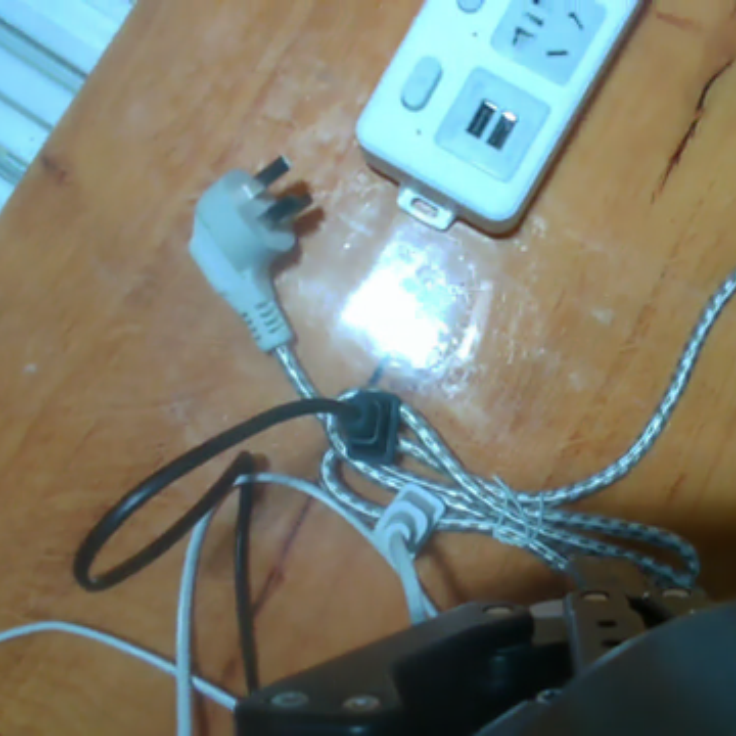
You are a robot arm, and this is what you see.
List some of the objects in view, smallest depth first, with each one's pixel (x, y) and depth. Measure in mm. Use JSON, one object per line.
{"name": "white power strip", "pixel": [469, 115], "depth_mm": 348}
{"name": "white cable", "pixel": [185, 618], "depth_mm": 371}
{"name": "black cable", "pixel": [244, 608], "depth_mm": 373}

